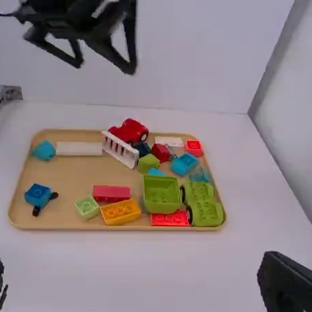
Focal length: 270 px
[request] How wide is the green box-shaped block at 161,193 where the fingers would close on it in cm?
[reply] Close to 6.3 cm.
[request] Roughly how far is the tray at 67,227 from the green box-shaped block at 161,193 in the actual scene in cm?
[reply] My estimate is 17.3 cm.
